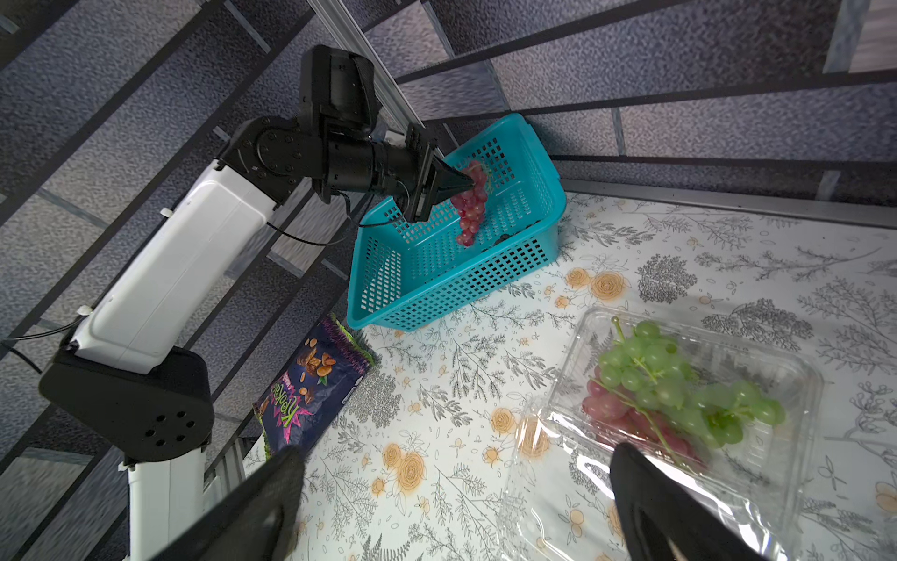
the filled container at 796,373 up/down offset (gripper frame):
down 10 centimetres
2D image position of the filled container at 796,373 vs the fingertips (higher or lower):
higher
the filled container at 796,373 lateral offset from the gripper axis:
right 29 centimetres
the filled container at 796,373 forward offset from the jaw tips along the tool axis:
15 centimetres
